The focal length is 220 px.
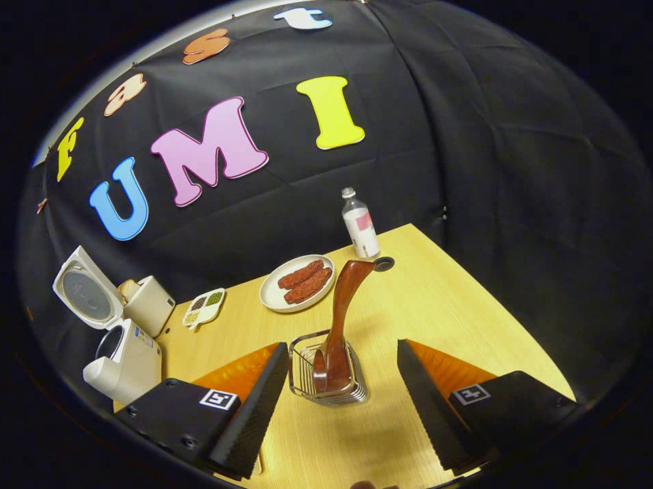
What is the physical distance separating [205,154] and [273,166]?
0.241 m

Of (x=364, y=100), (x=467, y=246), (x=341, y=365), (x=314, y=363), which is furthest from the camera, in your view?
(x=467, y=246)

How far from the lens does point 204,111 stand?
502mm

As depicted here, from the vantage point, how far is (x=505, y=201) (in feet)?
1.672

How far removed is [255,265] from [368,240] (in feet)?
1.505

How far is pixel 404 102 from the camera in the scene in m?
0.585

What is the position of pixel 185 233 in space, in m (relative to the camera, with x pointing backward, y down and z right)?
(-0.674, -0.046, -0.510)

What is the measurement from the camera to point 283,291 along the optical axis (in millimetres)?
528

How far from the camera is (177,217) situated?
644 mm

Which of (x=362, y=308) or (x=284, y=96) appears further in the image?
(x=284, y=96)

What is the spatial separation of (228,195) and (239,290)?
0.341 m

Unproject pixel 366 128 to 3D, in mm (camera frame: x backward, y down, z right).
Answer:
(-621, -433, 124)

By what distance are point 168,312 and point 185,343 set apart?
0.267 meters

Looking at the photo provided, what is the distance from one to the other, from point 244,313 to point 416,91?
39.13 inches

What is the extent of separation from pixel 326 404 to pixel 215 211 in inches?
26.95

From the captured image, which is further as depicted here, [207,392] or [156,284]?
[156,284]

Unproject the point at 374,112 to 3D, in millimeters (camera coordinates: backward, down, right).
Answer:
(-597, -503, 151)

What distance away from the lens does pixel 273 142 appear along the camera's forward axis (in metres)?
0.601

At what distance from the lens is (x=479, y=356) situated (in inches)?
8.02

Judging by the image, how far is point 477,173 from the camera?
1.852ft

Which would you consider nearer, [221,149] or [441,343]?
[441,343]

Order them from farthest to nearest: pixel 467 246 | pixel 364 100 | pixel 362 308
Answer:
pixel 467 246
pixel 364 100
pixel 362 308

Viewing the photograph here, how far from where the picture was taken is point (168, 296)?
2.186ft
